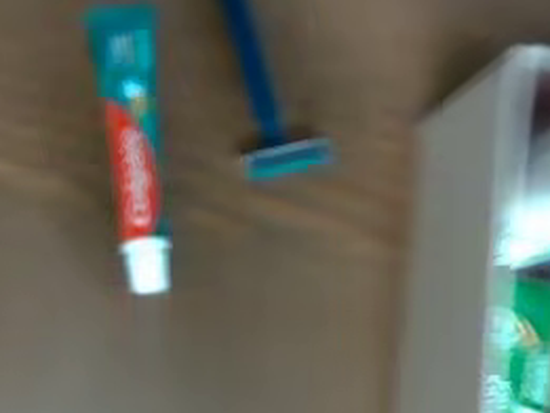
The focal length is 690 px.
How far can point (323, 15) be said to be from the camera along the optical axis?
14.97 inches

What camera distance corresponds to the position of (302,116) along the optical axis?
36.4 cm

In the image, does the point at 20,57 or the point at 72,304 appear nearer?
the point at 72,304

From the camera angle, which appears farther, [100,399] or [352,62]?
[352,62]

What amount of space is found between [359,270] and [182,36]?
0.150m

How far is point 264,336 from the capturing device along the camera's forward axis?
0.333 metres

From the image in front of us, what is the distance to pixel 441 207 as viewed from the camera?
328mm

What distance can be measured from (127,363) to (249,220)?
0.305 feet

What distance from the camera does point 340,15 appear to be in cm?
38.2

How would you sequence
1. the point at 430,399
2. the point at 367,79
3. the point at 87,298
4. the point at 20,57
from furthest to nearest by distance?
the point at 367,79
the point at 20,57
the point at 87,298
the point at 430,399

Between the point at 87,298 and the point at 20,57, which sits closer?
the point at 87,298

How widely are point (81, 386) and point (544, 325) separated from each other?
0.218 meters

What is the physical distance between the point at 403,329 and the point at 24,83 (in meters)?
0.224

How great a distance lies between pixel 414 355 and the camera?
0.323m

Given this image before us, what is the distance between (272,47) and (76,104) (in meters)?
0.106

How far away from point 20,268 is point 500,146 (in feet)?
0.713

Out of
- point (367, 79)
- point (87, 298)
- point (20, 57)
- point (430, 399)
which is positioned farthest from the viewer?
point (367, 79)

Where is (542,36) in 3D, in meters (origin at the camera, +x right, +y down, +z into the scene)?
(0.143, -0.091, 0.406)

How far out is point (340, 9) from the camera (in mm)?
383

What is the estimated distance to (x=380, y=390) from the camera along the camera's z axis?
13.35 inches

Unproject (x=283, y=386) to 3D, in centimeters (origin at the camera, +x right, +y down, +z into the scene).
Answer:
(0.4, 8.7, 32.9)

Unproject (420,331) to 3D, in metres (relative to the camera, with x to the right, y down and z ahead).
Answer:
(0.066, 0.058, 0.323)

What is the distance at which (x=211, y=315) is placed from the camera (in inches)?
12.97
